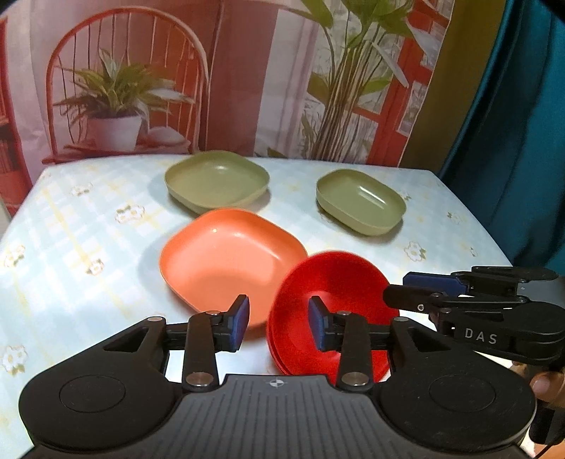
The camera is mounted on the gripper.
| nearest to cam (pixel x=314, y=284|pixel x=444, y=99) | Pixel x=314, y=284 |
| sensor-to-pixel x=174, y=29 distance | 35 cm |
| direct distance pixel x=174, y=29–pixel x=370, y=154 | 51 cm |
